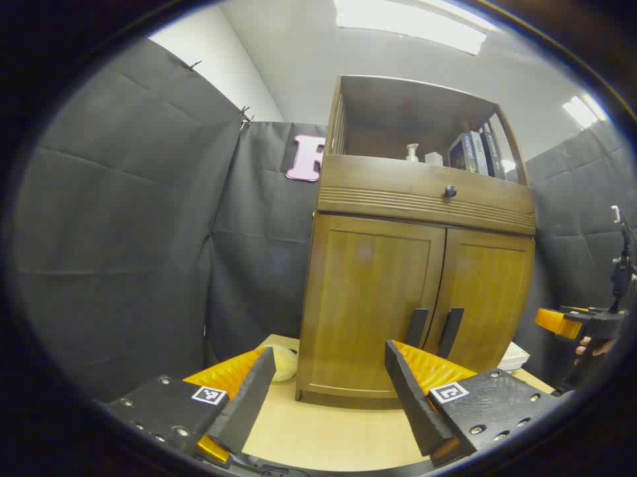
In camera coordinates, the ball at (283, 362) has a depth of 61 centimeters.
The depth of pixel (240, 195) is 105 centimeters.
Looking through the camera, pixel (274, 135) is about 110 centimeters away.
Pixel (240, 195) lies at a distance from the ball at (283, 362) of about 92 centimeters.
